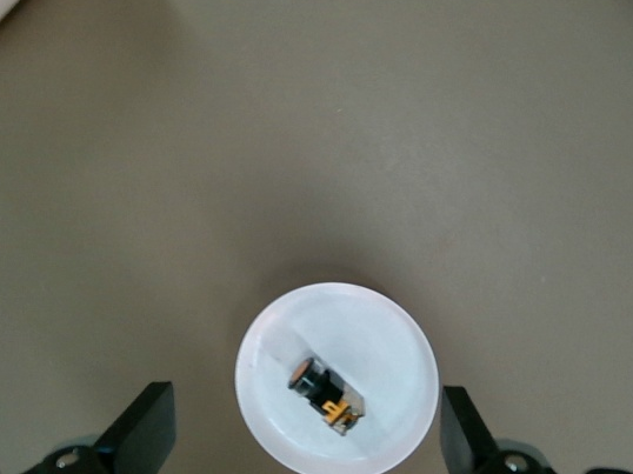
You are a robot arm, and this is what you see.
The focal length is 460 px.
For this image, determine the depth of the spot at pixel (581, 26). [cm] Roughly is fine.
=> 38 cm
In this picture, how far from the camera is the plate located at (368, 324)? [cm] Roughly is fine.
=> 42 cm
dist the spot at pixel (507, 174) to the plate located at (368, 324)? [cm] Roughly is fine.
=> 18 cm
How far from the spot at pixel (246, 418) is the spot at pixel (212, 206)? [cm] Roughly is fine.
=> 20 cm
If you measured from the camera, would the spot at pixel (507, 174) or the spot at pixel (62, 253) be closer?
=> The spot at pixel (507, 174)
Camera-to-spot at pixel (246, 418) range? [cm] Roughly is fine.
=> 43 cm
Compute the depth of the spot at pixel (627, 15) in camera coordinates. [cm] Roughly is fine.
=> 37 cm
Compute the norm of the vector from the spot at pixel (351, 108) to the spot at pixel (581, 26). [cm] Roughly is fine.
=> 21 cm
